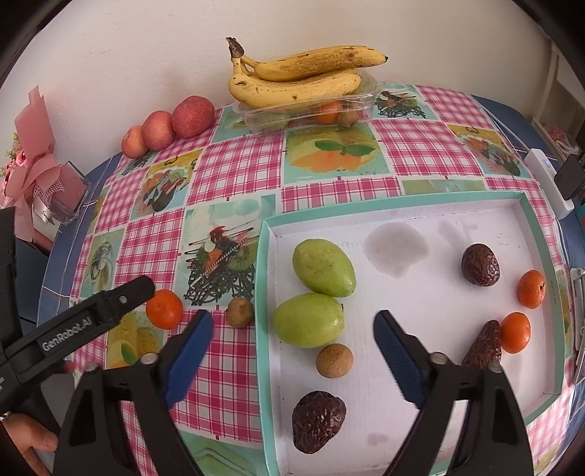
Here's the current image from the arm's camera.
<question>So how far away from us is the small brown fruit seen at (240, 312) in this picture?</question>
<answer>174 mm</answer>
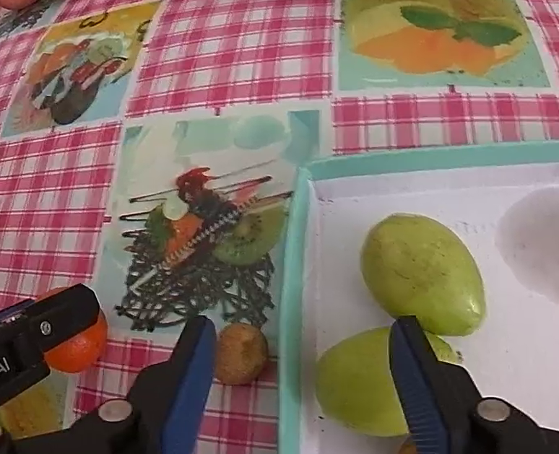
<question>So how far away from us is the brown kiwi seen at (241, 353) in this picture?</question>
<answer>168 mm</answer>
